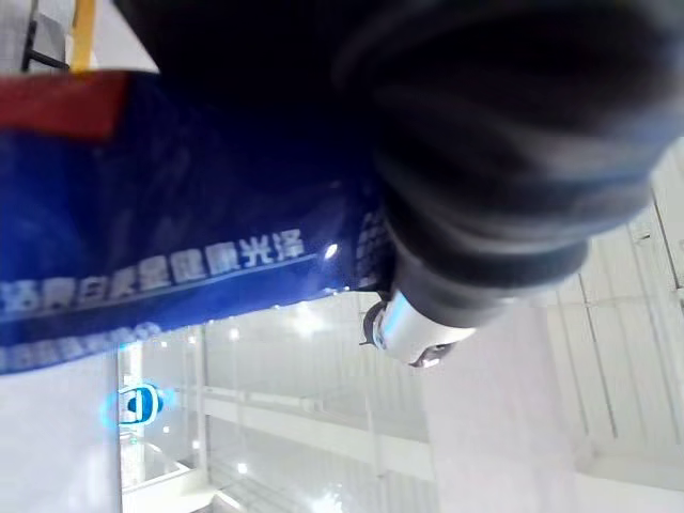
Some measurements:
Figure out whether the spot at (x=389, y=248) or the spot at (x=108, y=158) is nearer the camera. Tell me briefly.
The spot at (x=108, y=158) is nearer the lens.
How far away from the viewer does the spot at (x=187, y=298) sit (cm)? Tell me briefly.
Approximately 10.1 centimeters.
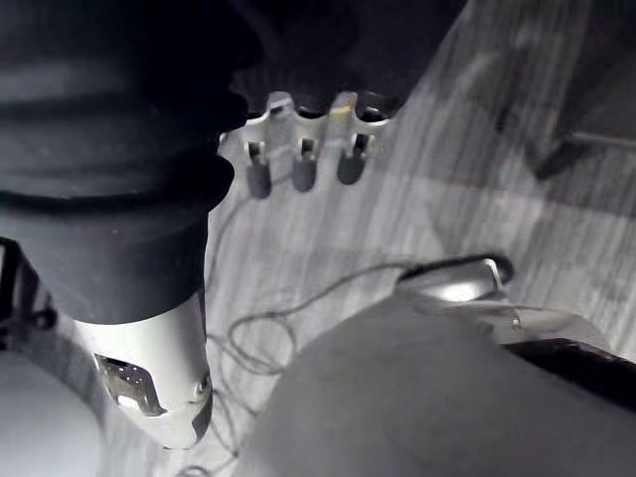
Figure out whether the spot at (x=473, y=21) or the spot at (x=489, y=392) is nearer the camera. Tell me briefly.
The spot at (x=489, y=392) is nearer the lens.
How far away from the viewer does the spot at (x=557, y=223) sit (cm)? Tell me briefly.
Approximately 51.8 centimeters.
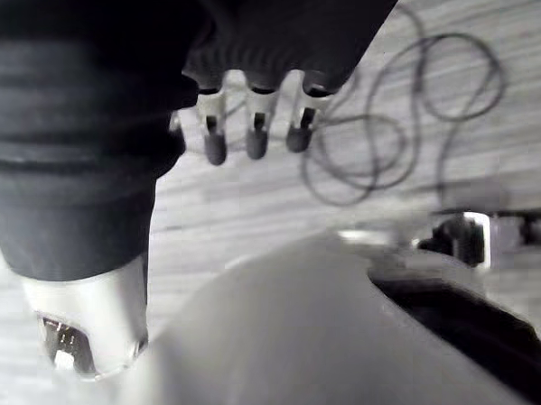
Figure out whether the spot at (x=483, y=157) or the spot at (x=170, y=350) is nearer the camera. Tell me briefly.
The spot at (x=170, y=350) is nearer the lens.
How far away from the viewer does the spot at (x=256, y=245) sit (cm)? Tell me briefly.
Approximately 61.7 centimeters.
